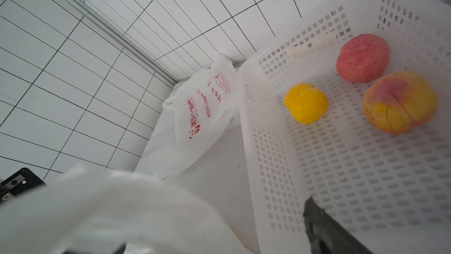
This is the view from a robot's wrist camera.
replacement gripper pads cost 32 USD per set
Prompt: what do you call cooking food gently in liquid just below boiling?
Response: Simmering

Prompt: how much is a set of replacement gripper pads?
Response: 32 USD

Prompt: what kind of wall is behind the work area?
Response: White tiles with dark grout

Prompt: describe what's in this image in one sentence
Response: A white perforated plastic basket holds a yellow, a red and a mottled yellow-red round fruit-like item, with a white plastic bag with red print lying next to it by a tiled wall.

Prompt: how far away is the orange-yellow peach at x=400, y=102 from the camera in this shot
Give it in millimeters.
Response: 210

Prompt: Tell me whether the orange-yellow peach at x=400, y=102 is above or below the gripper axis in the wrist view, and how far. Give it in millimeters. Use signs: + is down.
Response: -5

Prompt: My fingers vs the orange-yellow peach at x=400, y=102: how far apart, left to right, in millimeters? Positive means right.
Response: +220

